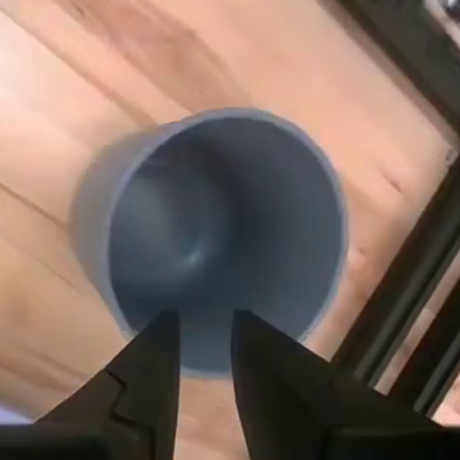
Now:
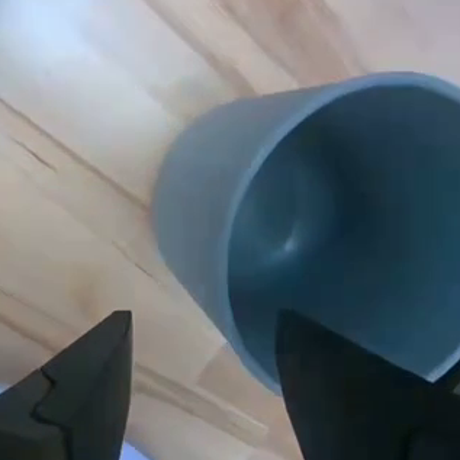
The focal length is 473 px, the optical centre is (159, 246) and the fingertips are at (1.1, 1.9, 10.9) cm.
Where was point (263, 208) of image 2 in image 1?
[170, 223]
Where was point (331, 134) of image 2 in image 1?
[219, 157]
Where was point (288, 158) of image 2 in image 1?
[187, 179]
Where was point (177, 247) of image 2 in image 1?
[87, 257]
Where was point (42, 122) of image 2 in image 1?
out of view
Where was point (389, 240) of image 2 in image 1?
[269, 241]
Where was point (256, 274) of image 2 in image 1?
[167, 281]
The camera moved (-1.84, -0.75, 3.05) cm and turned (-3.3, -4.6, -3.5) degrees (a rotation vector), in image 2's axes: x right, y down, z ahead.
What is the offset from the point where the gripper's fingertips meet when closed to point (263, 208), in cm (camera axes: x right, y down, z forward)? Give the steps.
In image 1: (170, 223)
Lens distortion: small
With the camera's turn undone = (170, 223) rotated by (3.3, 4.6, 3.5) degrees = (211, 197)
Shift in x = 211 - 263 = -52 px
Pixels from centre = 211 - 159 = 52 px
Depth = (focal length · move right - pixels from centre · move ahead) / shift = (473 · (-1.84) - 52 · 3.05) / (-52) = (-870.32 - 158.6) / (-52) = -1028.92 / (-52) = 19.8 cm
Right of the camera = (x - centre x) · depth / focal length = (263 - 159) · 19.8 / 473 = 4.4 cm
Down from the camera = (y - centre y) · depth / focal length = (208 - 246) · 19.8 / 473 = -1.6 cm
From the fingertips = (right, down, depth) - fingertips = (4.4, -1.6, 19.8) - (1.1, 1.9, 10.9) = (3.3, -3.5, 8.9) cm
Between the fingers? no
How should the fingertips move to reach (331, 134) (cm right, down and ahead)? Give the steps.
In image 1: (219, 157)
Lens distortion: small
With the camera's turn undone = (219, 157) rotated by (3.3, 4.6, 3.5) degrees = (265, 132)
Shift in x = 265 - 331 = -66 px
Pixels from centre = 265 - 159 = 106 px
Depth = (focal length · move right - pixels from centre · move ahead) / shift = (473 · (-1.84) - 106 · 3.05) / (-66) = (-870.32 - 323.3) / (-66) = -1193.62 / (-66) = 18.1 cm
Right of the camera = (x - centre x) · depth / focal length = (331 - 159) · 18.1 / 473 = 6.6 cm
Down from the camera = (y - centre y) · depth / focal length = (134 - 246) · 18.1 / 473 = -4.3 cm
From the fingertips = (right, down, depth) - fingertips = (6.6, -4.3, 18.1) - (1.1, 1.9, 10.9) = (5.5, -6.2, 7.2) cm
Between the fingers? no
